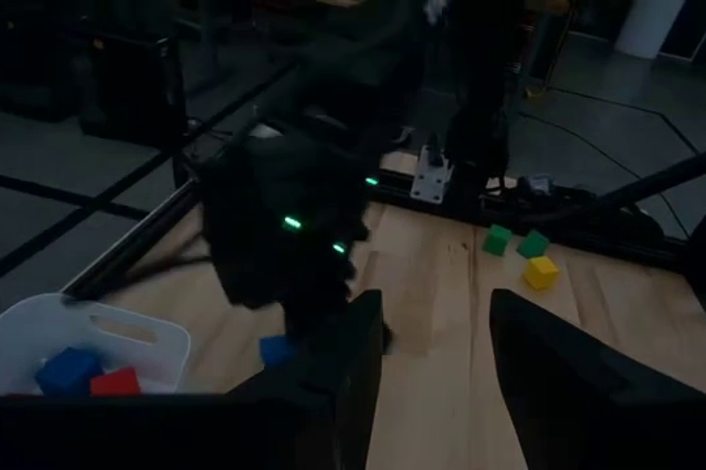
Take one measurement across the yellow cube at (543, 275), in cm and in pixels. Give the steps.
Real span ≈ 4.2 cm
Edge pixels: (529, 261), (552, 284)
Span in pixels = √((552 − 529)² + (284 − 261)²) = 33 px
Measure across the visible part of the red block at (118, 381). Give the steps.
Real span ≈ 3.5 cm
Edge pixels: (90, 383), (137, 381)
Span in pixels = √((137 − 90)² + (383 − 381)²) = 47 px
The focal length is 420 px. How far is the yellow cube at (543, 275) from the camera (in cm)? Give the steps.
Distance from the camera = focal length × real span / span in pixels = 420 × 4.2 / 33 = 53.5 cm
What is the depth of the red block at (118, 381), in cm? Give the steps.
Distance from the camera = focal length × real span / span in pixels = 420 × 3.5 / 47 = 31.3 cm
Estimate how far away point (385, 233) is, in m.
0.604
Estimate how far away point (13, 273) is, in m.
1.452
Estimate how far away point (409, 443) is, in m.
0.371
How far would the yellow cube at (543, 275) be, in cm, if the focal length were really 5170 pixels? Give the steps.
Distance from the camera = focal length × real span / span in pixels = 5170 × 4.2 / 33 = 658.0 cm
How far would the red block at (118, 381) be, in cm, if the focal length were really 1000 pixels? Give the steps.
Distance from the camera = focal length × real span / span in pixels = 1000 × 3.5 / 47 = 74.5 cm
